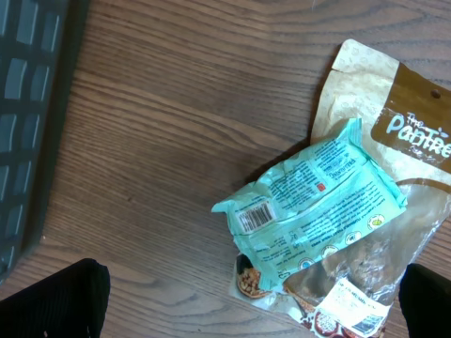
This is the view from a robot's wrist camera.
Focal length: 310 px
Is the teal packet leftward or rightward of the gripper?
Right, as far as I can tell.
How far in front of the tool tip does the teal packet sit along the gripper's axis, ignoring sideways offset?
That'd be 4.5 inches.
